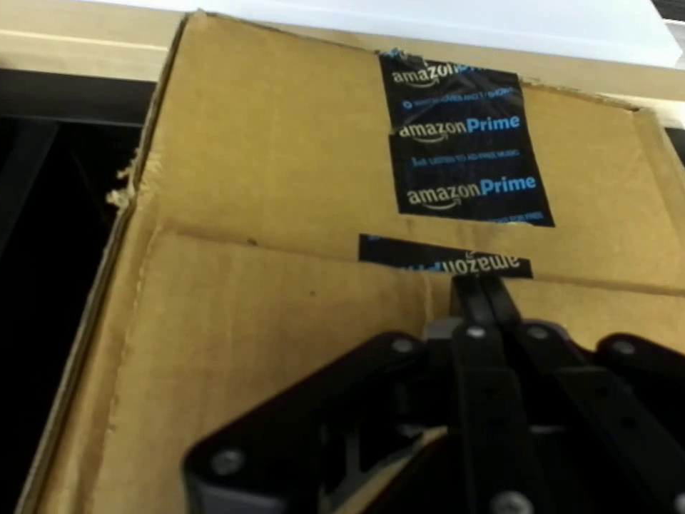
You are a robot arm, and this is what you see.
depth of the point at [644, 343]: 115 mm
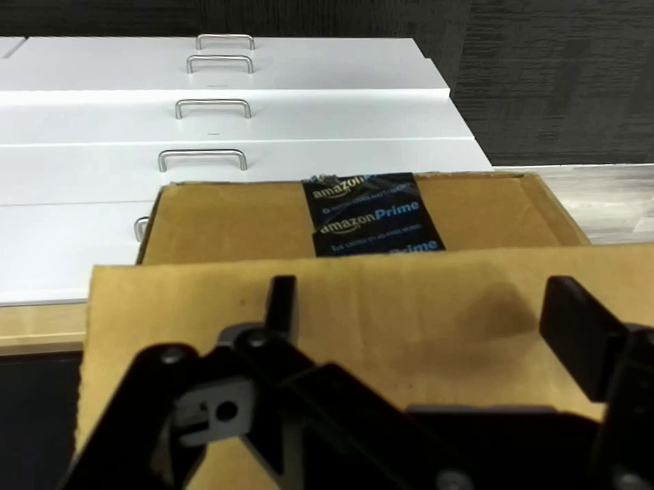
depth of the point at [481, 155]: 699 mm
